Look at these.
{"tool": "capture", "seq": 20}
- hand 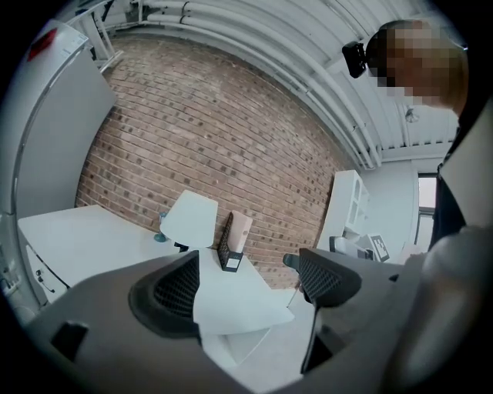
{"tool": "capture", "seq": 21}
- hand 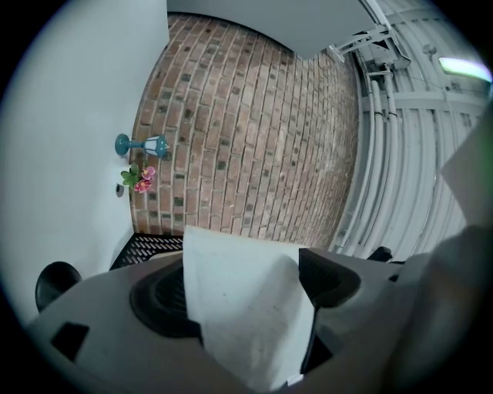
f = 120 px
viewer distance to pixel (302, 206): 764 mm.
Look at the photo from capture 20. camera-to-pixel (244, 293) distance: 433 mm.
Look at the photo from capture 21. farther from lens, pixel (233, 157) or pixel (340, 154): Pixel (340, 154).
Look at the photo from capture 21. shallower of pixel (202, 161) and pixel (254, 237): Pixel (202, 161).
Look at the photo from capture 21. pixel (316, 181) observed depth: 765 mm.
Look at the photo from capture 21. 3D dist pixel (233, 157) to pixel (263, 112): 277 mm.
